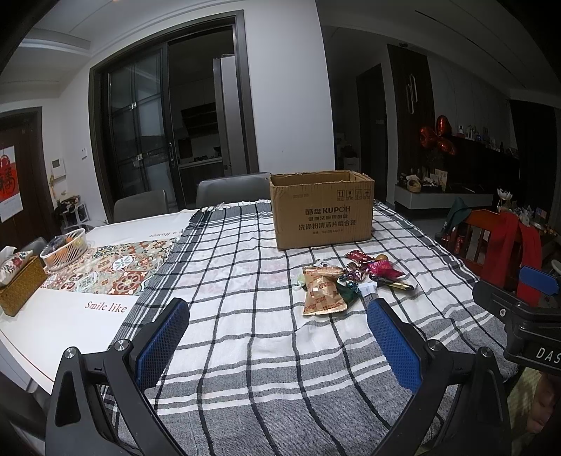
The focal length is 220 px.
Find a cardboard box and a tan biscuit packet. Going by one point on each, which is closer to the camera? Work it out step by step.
Cardboard box: at (324, 208), depth ≈ 45.3 cm
Tan biscuit packet: at (324, 300), depth ≈ 30.3 cm
Comparison: 30.3 < 45.3
Answer: tan biscuit packet
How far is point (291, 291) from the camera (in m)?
0.365
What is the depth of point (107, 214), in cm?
161.8
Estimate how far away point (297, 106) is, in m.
1.364
